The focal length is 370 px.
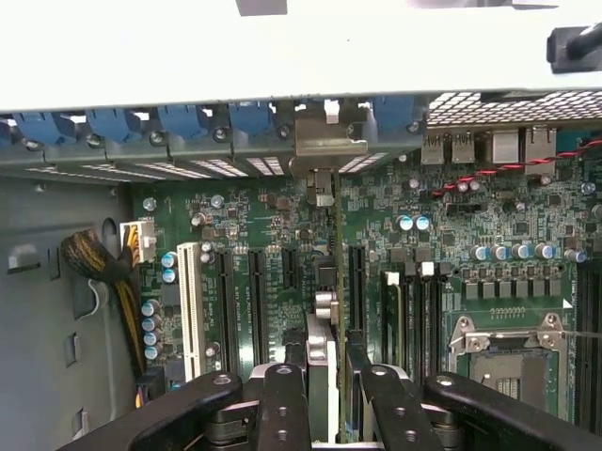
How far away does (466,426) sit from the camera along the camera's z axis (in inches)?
3.74

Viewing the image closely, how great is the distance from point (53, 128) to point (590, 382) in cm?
31.4

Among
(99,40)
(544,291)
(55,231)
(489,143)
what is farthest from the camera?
(544,291)

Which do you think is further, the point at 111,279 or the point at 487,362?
the point at 487,362

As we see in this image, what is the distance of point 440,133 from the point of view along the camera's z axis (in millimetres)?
204

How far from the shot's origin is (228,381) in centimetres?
10.2

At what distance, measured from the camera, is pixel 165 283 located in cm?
22.7

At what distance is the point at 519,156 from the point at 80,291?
0.788 feet

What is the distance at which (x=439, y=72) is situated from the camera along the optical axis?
0.251 ft

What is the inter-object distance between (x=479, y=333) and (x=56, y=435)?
231 millimetres

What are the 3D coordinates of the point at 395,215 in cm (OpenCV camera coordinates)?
(5.9, -0.9, 22.8)

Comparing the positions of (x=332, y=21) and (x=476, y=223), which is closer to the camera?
(x=332, y=21)

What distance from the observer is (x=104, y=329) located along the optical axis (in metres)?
0.202

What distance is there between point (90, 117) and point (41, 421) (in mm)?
131

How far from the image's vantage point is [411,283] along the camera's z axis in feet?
0.719

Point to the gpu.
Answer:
(336, 282)

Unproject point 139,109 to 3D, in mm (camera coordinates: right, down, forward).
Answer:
(-49, -37, 112)

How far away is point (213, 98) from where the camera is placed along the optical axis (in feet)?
0.252
